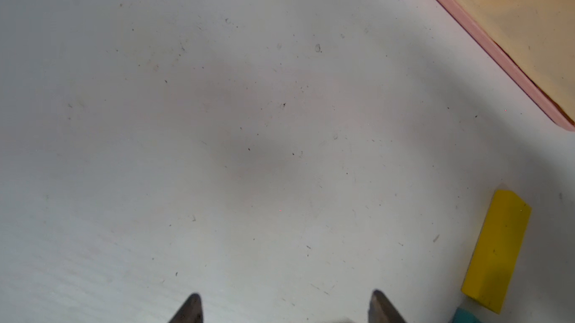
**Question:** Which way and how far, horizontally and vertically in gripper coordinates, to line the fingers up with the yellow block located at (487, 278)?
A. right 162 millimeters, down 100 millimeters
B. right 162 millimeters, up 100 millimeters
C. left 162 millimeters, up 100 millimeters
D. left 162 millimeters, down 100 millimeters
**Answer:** A. right 162 millimeters, down 100 millimeters

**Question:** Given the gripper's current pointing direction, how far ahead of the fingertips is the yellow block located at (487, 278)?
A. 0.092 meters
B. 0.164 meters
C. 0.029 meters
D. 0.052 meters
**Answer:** A. 0.092 meters

